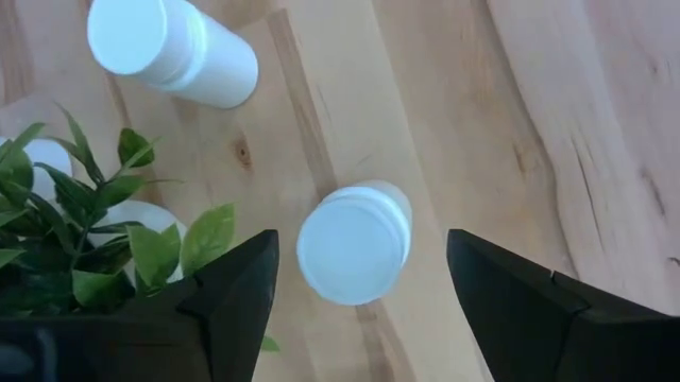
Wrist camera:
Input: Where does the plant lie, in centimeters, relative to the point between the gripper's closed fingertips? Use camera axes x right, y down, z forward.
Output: (-10.2, 1.1, 0.7)
